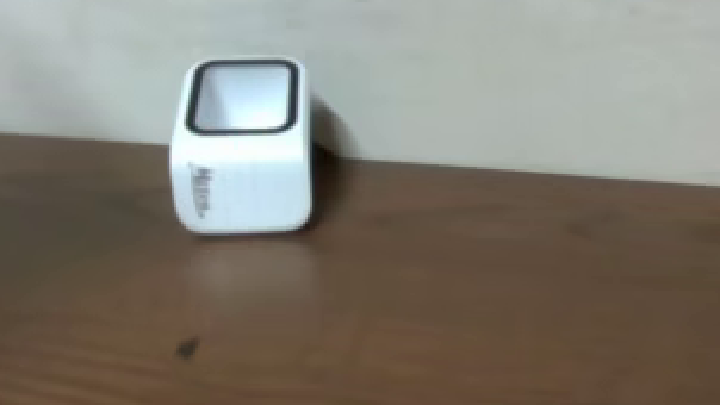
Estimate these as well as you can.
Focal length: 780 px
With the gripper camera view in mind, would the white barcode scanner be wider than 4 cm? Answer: Yes
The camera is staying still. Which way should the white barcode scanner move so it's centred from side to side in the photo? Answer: Right
